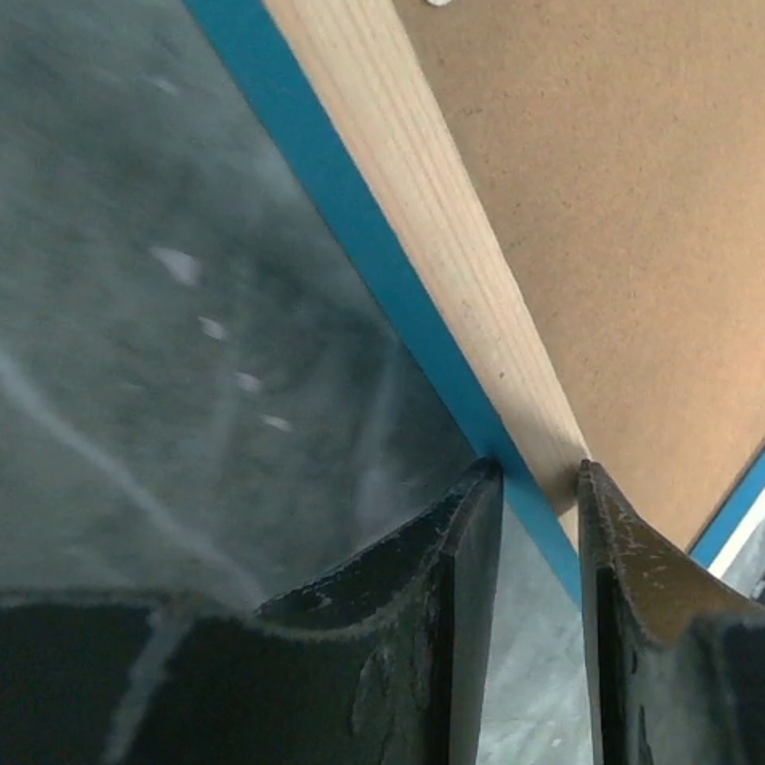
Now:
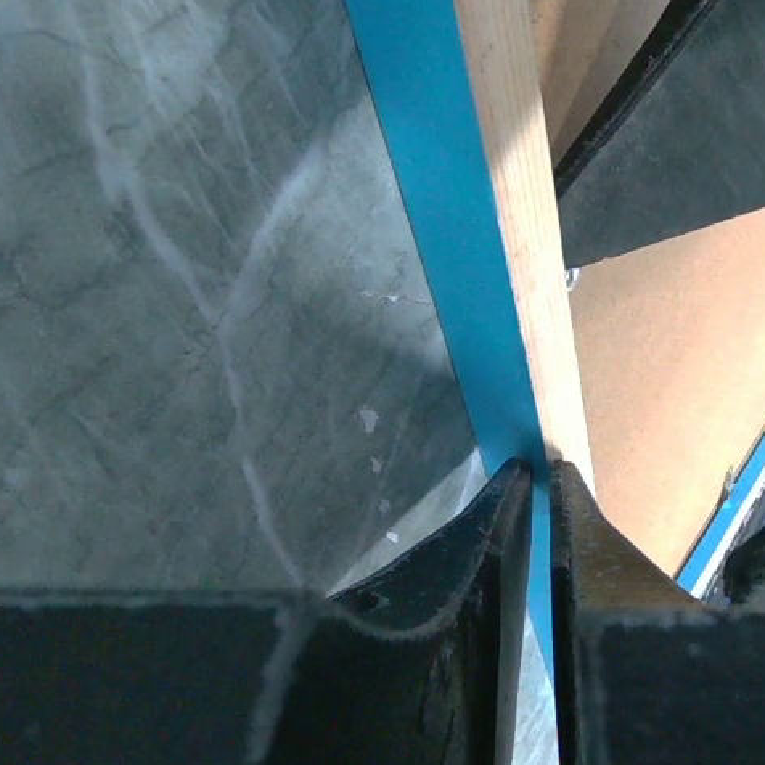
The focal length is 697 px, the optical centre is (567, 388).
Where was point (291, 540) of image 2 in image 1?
[89, 424]
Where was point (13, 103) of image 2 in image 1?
out of view
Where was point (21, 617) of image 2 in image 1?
on the gripper
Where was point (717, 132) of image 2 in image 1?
out of view
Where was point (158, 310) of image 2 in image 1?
out of view
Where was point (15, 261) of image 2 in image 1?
out of view
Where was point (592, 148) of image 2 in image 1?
out of view
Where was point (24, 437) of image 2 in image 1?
out of view
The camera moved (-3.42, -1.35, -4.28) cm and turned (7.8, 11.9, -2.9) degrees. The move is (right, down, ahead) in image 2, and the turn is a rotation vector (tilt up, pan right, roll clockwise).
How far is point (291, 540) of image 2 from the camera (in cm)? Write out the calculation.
Same point in image 1: (89, 424)
Lens distortion: small
With the camera's turn undone = (89, 424) rotated by (-7.8, -11.9, 2.9) degrees = (-179, 504)
Shift in x = -179 - 291 = -470 px
Pixels from centre = -179 - 567 = -746 px
Depth = (focal length * move right - pixels from centre * move ahead) / shift = (697 * (-3.42) - (-746) * (-4.28)) / (-470) = (-2383.74 - 3192.88) / (-470) = -5576.62 / (-470) = 11.9 cm
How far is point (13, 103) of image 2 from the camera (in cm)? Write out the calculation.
Same point in image 1: out of view, so can't triangulate
Depth ~ 6.7 cm
